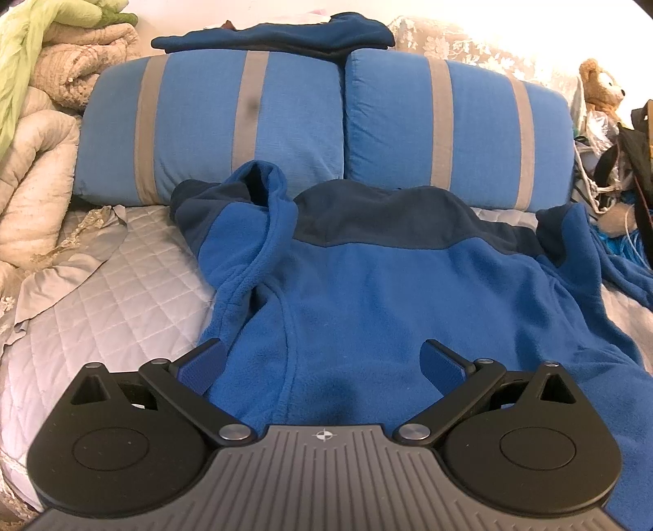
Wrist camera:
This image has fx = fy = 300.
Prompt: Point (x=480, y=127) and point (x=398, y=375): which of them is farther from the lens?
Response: point (x=480, y=127)

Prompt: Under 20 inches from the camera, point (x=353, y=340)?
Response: yep

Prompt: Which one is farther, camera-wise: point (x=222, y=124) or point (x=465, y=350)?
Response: point (x=222, y=124)

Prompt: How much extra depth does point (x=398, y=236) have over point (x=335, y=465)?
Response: 13.4 inches

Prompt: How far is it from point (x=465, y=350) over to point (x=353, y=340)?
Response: 4.0 inches

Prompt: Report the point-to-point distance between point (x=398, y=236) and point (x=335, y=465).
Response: 14.4 inches

